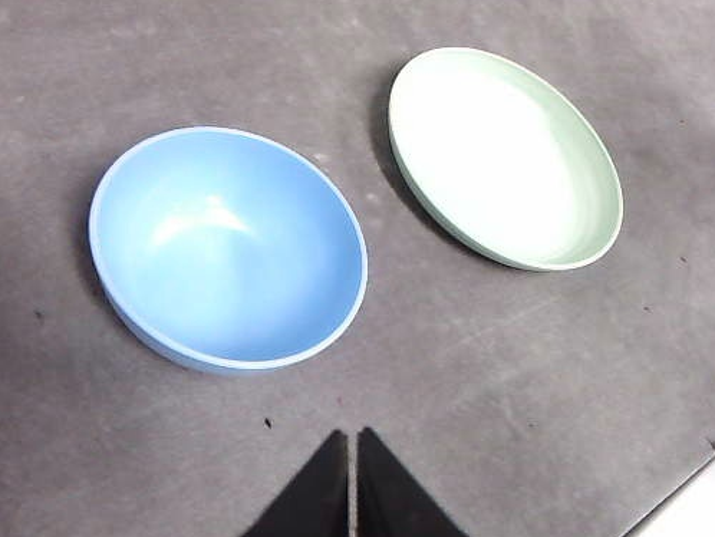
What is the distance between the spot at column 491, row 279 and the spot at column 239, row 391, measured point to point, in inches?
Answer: 7.9 in or so.
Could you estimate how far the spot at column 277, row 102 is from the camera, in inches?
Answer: Looks like 17.8 in.
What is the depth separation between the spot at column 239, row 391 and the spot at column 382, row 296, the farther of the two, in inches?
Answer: Around 2.7 in, I think.
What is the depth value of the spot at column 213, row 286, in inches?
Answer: Around 14.0 in.
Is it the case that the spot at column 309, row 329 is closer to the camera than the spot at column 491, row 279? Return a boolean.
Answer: True
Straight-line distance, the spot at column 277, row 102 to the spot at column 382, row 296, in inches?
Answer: 6.1 in
